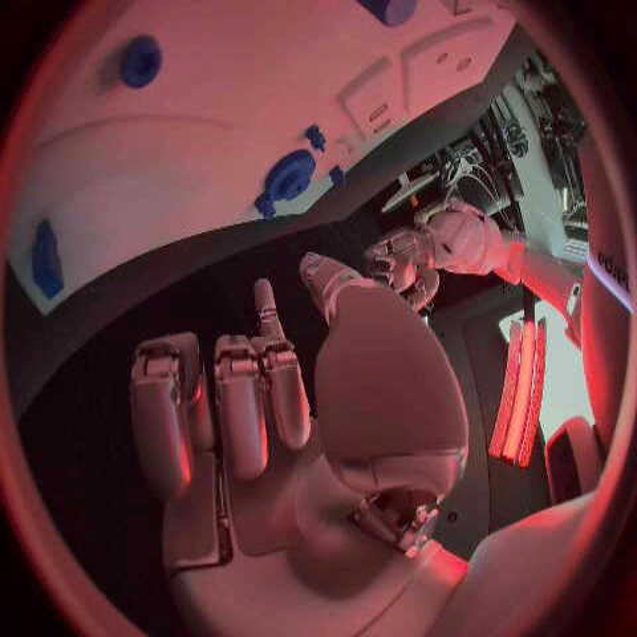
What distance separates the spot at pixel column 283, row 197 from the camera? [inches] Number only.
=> 7.3
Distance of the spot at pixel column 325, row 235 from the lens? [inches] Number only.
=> 49.3
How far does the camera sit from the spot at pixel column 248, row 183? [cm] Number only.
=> 15.3
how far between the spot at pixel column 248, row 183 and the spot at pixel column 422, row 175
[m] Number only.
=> 1.664
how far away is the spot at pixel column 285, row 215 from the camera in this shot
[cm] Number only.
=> 31.9
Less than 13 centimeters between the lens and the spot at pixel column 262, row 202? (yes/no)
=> no
